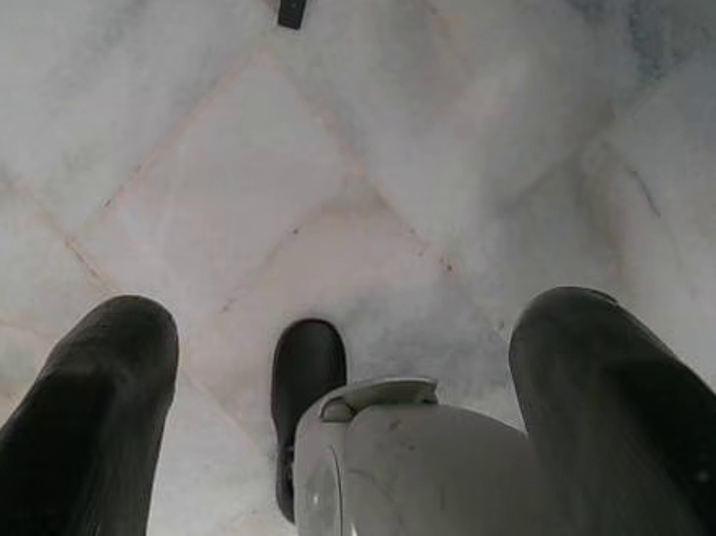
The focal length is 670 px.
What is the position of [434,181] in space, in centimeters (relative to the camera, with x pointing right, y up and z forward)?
(7.3, 8.3, 65.8)

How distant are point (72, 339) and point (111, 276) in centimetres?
56.5

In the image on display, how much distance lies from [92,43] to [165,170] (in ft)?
0.444

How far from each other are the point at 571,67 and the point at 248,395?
448mm

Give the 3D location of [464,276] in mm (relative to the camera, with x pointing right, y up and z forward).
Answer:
(102, -8, 662)

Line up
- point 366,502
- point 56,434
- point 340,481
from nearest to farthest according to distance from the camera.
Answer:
point 56,434 < point 366,502 < point 340,481

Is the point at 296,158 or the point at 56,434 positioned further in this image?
the point at 296,158

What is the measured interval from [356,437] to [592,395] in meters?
0.253

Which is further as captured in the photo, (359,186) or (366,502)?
(359,186)

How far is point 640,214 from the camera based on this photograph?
2.261 ft

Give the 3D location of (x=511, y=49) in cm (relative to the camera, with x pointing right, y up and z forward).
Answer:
(14.7, 21.1, 66.8)

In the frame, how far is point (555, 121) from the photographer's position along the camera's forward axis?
67.5 centimetres

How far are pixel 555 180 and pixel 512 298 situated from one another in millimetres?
124

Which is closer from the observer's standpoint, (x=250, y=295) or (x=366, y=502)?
(x=366, y=502)

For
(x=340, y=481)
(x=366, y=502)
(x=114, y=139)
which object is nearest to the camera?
(x=366, y=502)

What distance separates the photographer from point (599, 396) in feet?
0.259

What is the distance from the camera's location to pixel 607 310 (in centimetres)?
9.8

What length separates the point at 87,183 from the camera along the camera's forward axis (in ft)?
2.003

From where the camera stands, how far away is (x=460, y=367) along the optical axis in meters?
0.662

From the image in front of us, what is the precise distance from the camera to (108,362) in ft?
0.242

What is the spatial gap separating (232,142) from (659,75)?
16.75 inches

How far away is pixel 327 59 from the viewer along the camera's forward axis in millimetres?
641

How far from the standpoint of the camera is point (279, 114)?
635mm
